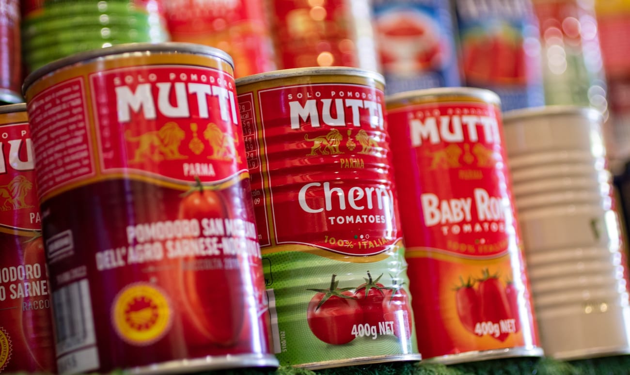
Let me know the depth of the red label can at (461, 226). Use centimetres. Digits only. -> 54.7
Estimate the distance between the camera and the can lid at (126, 49). Use centimetres. Digits only. -> 45.4
Depth estimate for the point at (274, 233), please. Use centimetres. Digits only. -> 50.1
distance the can lid at (126, 49) and the red label can at (461, 226)
Use centimetres. Digits only. -> 16.7
Let me know whether the point at (584, 274) is farther from the camera than 48 centimeters. Yes or no? -> yes
